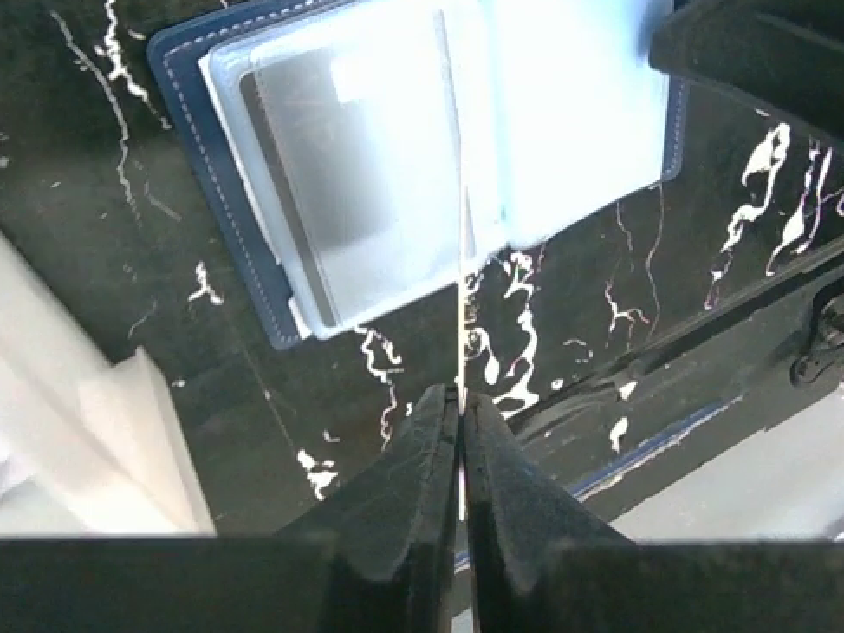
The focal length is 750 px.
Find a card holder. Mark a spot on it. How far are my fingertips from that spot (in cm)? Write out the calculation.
Where the fingertips would meet: at (457, 403), depth ≈ 14.9 cm
Card holder: at (439, 82), depth ≈ 19.7 cm
Ahead = object depth - fingertip depth = 19.7 - 14.9 = 4.8 cm
Right of the fingertips ≈ -0.6 cm
Down from the fingertips ≈ -7.9 cm
Straight-line distance = √(ahead² + right² + down²) = √(4.8² + (-0.6)² + (-7.9)²) = 9.3 cm
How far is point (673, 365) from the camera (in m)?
0.377
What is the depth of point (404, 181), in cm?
21.0
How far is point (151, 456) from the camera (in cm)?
18.7
